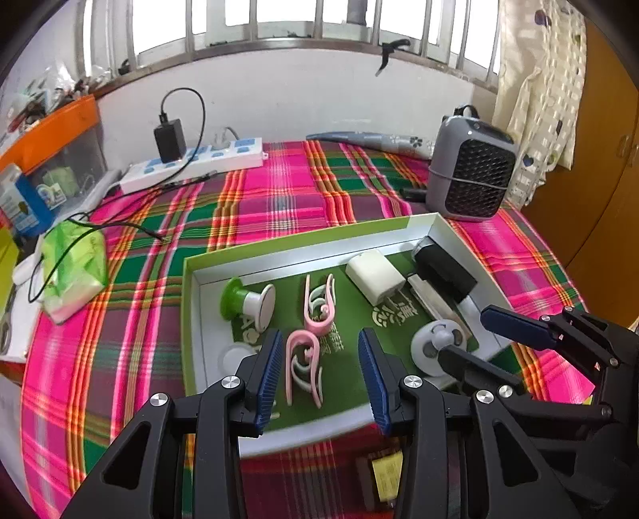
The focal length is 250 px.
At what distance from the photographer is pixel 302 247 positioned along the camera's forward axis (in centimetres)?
20.3

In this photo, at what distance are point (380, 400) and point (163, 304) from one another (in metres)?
0.192

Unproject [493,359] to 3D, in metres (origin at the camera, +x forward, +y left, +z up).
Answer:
(0.161, -0.148, -0.075)

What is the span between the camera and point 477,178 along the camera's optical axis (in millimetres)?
223

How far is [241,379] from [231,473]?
0.038 metres

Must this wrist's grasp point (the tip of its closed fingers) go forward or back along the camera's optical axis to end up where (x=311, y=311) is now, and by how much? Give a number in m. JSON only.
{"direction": "forward", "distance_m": 0.046}

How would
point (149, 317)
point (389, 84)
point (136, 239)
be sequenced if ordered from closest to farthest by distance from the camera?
point (149, 317), point (136, 239), point (389, 84)

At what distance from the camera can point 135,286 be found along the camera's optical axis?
0.194 metres

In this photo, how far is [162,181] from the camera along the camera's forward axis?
0.310 m

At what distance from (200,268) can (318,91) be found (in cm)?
49.1

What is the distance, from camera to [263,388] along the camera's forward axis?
77 millimetres

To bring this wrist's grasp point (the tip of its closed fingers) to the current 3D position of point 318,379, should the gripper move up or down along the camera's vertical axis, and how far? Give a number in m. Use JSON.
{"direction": "down", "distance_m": 0.031}

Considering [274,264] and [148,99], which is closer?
[274,264]

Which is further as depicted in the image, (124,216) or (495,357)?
(124,216)

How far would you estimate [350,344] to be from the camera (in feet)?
0.561

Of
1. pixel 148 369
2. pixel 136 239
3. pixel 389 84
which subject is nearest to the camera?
pixel 148 369

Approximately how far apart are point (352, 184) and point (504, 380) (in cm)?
29.6

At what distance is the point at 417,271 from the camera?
21.5 cm

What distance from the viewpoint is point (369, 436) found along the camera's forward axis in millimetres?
130

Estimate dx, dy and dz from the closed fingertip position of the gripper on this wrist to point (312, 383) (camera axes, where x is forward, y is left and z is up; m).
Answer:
(0.005, 0.003, -0.031)

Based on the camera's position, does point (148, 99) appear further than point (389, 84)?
No

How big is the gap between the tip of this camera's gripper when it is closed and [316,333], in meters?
0.038

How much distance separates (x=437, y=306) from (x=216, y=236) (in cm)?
22.2

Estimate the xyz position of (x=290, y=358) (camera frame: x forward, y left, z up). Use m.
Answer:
(0.147, 0.018, -0.054)

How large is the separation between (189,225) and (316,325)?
0.190m

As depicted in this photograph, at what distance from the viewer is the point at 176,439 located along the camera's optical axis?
5.8 cm

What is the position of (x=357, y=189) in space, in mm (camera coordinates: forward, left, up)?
(311, -51, 109)
